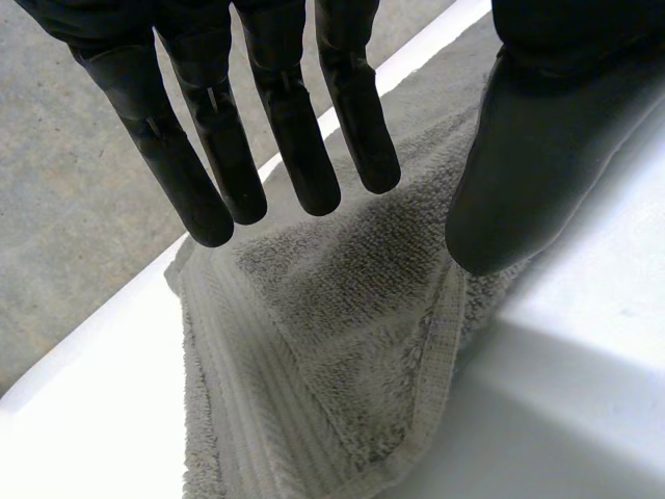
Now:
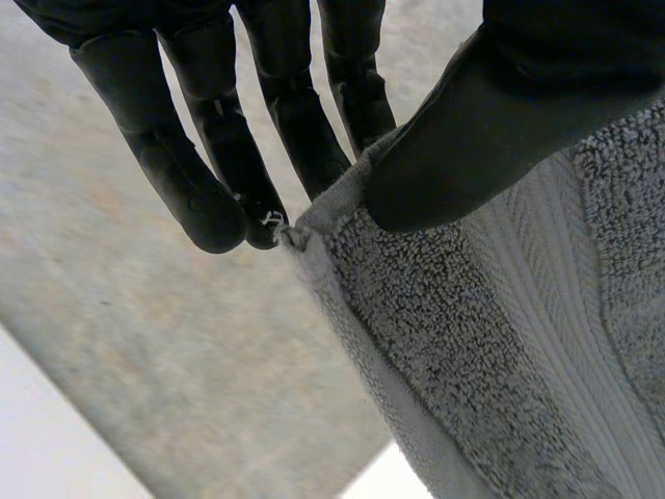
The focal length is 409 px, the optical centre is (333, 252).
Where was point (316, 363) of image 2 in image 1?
[73, 140]
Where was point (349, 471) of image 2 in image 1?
[126, 269]
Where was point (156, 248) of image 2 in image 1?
out of view
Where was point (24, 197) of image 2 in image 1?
out of view
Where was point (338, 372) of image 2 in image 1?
[105, 155]
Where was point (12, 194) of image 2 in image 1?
out of view
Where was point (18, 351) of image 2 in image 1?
out of view
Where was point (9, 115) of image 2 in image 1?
out of view
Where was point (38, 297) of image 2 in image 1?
out of view
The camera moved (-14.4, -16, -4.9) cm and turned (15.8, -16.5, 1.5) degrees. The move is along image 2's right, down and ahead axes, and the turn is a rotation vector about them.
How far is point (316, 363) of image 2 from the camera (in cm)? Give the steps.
Match in image 1: (73, 140)
Lens distortion: small
Corrected for the turn = (73, 140) rotated by (-15.8, 16.5, -1.5) degrees = (221, 267)
Parallax in y = 267 - 363 = -96 px
Pixels from centre = 267 - 252 = 15 px
Depth = (focal length * move down - pixels from centre * move ahead) / parallax = (409 * (-16) - 15 * (-4.9)) / (-96) = (-6544 - (-73.5)) / (-96) = -6470.5 / (-96) = 67.4 cm
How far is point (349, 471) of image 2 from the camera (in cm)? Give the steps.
Match in image 1: (126, 269)
Lens distortion: small
Corrected for the turn = (126, 269) rotated by (-15.8, 16.5, -1.5) degrees = (254, 383)
Parallax in x = 254 - 349 = -95 px
Pixels from centre = 254 - 333 = -79 px
Depth = (focal length * move right - pixels from centre * move ahead) / parallax = (409 * (-14.4) - (-79) * (-4.9)) / (-95) = (-5889.6 - 387.1) / (-95) = -6276.7 / (-95) = 66.1 cm
